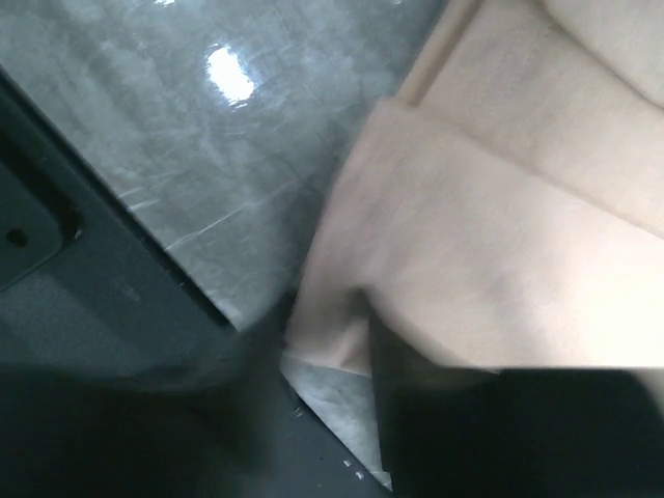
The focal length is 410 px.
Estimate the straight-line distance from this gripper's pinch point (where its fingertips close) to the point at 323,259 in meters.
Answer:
0.015

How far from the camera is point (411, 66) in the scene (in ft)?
0.389

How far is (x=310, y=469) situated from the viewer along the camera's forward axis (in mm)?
191

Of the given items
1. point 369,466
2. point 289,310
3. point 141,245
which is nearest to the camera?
point 369,466

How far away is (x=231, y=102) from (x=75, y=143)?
51 mm

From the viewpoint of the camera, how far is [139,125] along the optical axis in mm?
124

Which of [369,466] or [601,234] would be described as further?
[601,234]

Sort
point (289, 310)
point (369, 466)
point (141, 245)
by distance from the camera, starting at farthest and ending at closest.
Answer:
point (141, 245) > point (289, 310) > point (369, 466)

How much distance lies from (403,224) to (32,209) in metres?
0.117

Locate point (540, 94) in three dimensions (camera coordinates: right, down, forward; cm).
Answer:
(6.1, -4.6, 12.3)

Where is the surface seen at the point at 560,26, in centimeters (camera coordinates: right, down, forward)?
(6.3, -6.3, 11.5)

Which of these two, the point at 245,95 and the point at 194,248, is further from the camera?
the point at 194,248

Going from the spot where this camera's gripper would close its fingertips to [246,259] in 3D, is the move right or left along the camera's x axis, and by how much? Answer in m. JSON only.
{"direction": "left", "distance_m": 0.028}

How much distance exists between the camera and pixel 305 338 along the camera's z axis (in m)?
0.156

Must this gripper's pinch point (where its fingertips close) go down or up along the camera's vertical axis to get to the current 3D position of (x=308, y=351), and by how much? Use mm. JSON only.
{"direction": "down", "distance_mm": 22}

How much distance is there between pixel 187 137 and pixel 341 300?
7.6cm

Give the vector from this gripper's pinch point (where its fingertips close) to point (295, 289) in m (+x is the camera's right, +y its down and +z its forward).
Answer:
(-0.011, -0.003, 0.001)

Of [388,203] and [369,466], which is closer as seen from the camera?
[369,466]

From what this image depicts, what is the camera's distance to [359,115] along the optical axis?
0.124 meters

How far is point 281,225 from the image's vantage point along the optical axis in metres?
0.139

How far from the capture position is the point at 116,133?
0.125m

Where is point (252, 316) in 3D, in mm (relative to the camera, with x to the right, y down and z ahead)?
(-33, 27, 155)

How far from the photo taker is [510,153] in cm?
13.0

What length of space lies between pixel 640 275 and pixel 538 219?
0.050 m

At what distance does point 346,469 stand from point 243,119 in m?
0.163

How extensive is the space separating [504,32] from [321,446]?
17.6cm

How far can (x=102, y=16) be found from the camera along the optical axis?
0.111 meters
